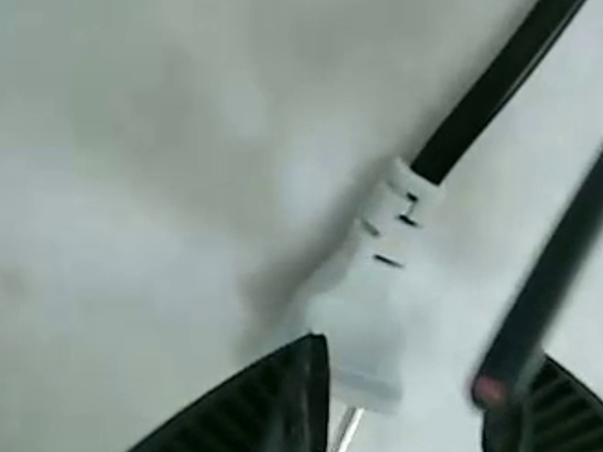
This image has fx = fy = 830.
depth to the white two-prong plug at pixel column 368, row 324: 13.6 centimeters.
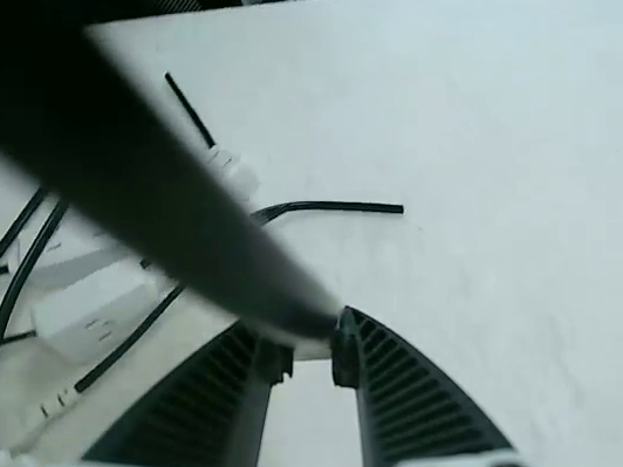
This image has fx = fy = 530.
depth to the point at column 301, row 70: 34.3 centimeters.
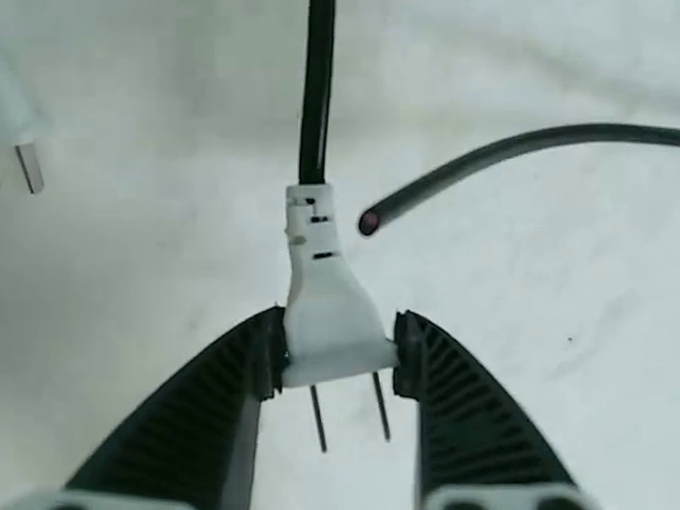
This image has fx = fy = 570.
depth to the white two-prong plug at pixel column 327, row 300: 12.6 centimeters.
